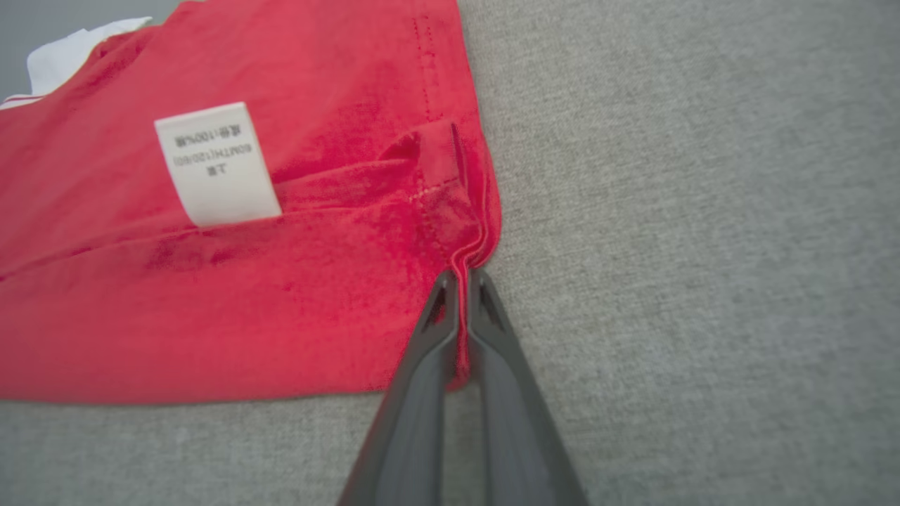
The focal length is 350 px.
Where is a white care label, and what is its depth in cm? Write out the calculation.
Position in the image: (214, 163)
Opposite edges: (199, 111), (235, 222)
Size in pixels = √((235 − 199)² + (222 − 111)²) = 117 px
Actual size ≈ 3.2 cm
Distance = focal length × actual size / size in pixels = 350 × 3.2 / 117 = 9.6 cm
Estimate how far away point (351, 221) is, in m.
0.102
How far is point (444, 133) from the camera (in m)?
0.103
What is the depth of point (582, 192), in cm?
9.7
